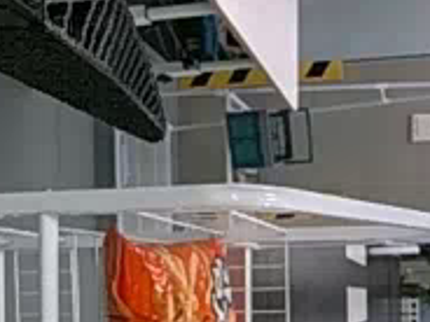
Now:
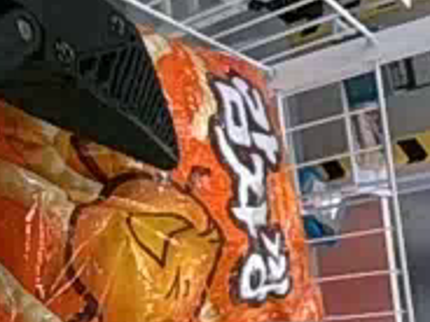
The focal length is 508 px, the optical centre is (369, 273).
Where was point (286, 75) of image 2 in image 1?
[231, 234]
